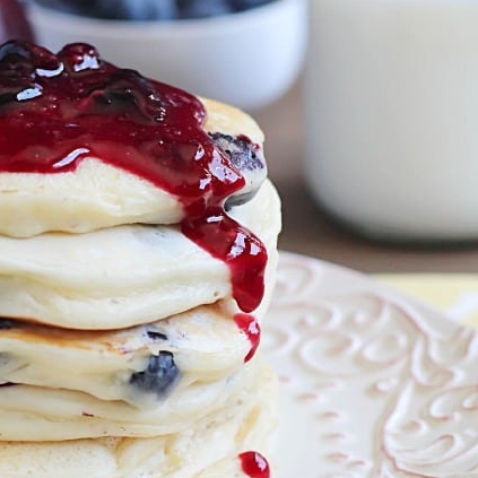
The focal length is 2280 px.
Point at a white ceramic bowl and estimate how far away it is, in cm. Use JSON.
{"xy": [199, 42], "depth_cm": 76.2}
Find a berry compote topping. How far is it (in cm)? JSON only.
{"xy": [44, 139], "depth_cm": 50.2}
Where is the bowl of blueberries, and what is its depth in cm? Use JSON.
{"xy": [174, 15], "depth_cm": 78.2}
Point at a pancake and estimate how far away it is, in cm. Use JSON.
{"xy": [29, 298], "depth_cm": 49.4}
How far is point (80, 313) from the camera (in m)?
0.493
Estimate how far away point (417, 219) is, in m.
0.707
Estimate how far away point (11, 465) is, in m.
0.505
